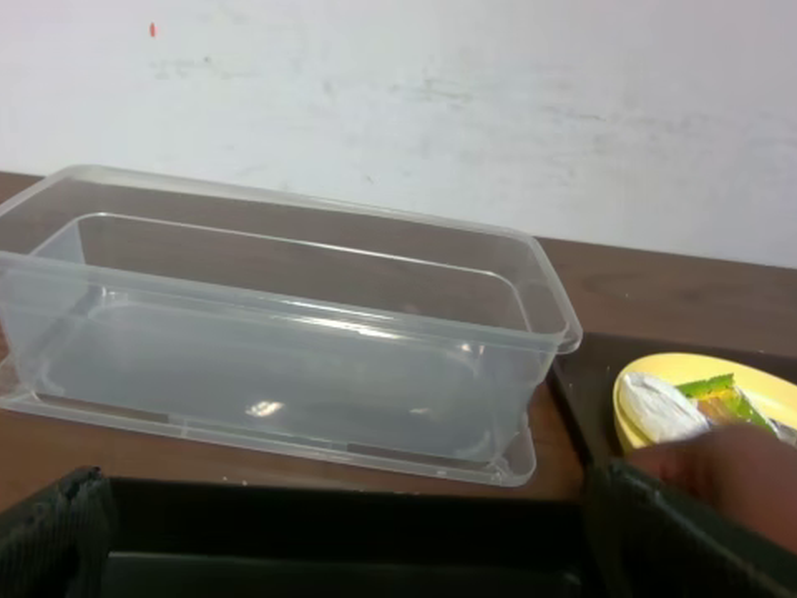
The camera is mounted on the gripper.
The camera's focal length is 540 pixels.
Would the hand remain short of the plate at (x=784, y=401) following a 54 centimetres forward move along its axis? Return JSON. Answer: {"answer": false}
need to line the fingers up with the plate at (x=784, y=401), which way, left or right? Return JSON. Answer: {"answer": "right"}
